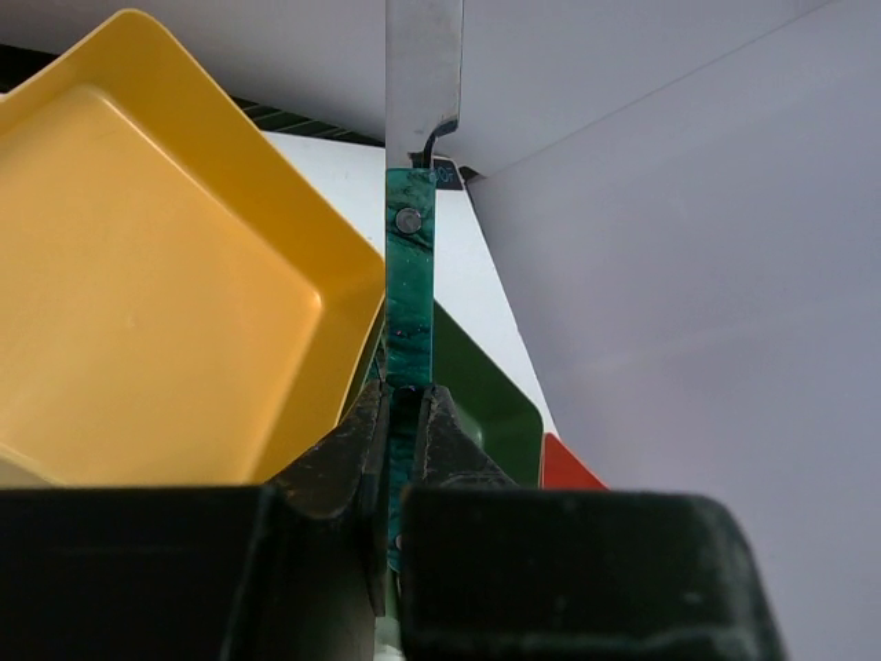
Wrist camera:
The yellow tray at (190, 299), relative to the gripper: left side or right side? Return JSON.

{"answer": "left"}

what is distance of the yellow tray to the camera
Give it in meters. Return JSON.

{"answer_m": 0.283}

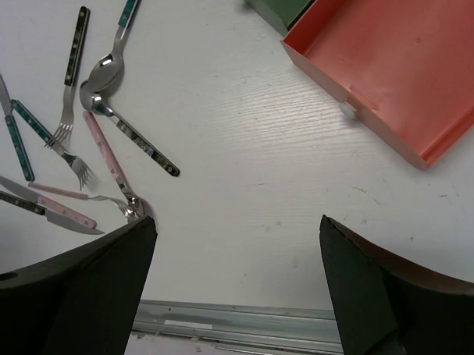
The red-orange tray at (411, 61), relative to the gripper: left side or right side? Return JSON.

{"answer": "right"}

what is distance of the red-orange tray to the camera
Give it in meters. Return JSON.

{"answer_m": 0.320}

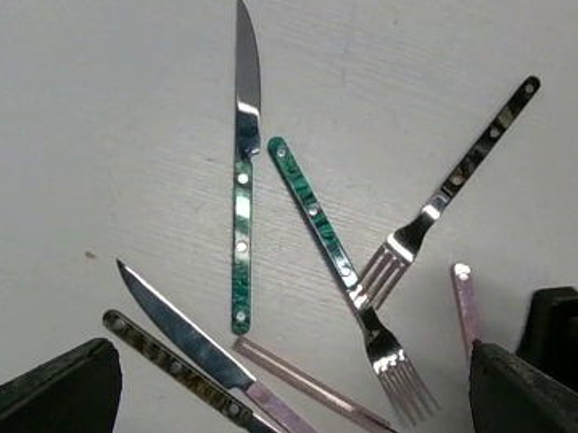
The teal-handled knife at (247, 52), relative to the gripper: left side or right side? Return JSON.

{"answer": "left"}

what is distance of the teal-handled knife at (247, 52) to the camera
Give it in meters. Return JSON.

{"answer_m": 0.440}

